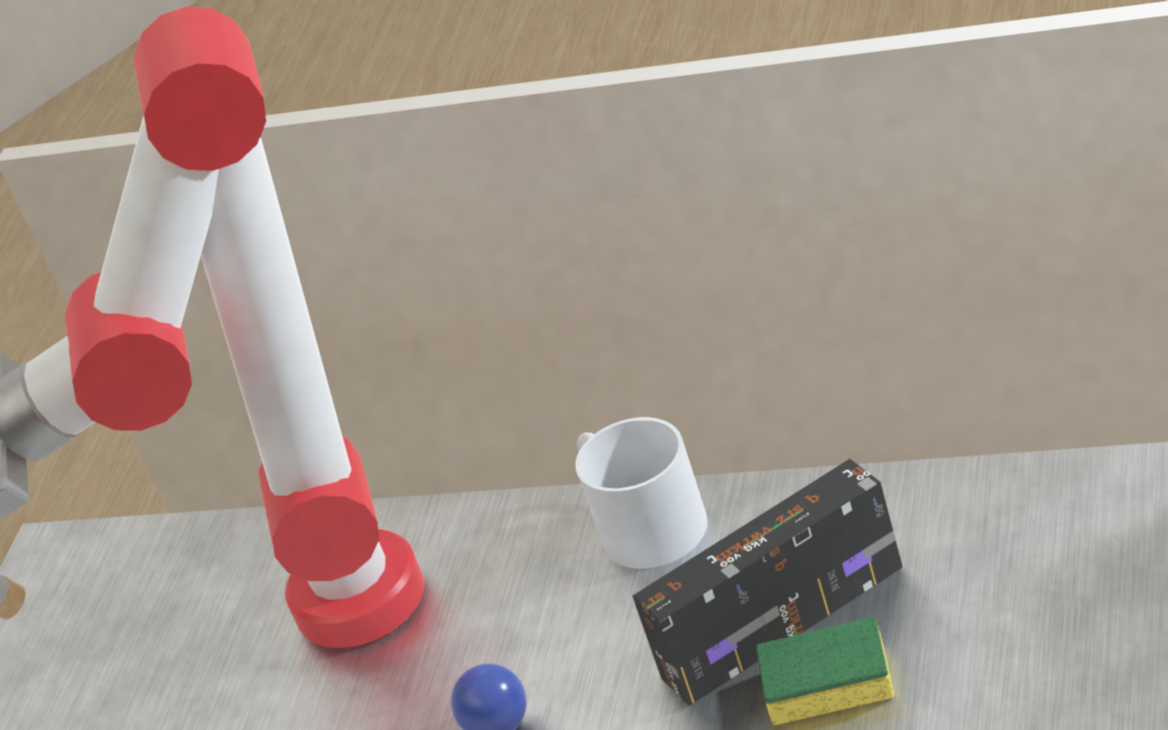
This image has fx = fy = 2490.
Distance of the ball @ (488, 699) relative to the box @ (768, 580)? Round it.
0.2 m
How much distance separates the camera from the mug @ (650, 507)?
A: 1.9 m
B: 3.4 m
A: 1.9 m
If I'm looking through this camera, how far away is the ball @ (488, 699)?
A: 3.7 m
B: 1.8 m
B: 1.8 m
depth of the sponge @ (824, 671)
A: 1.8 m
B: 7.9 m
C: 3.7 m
A: 1.8 m
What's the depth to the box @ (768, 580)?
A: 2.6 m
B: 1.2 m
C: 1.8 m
C: 1.8 m
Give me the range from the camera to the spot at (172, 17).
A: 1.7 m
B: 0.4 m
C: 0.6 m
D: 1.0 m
A: 1.7 m
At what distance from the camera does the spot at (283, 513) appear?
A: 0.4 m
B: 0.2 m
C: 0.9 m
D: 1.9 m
D: 1.9 m
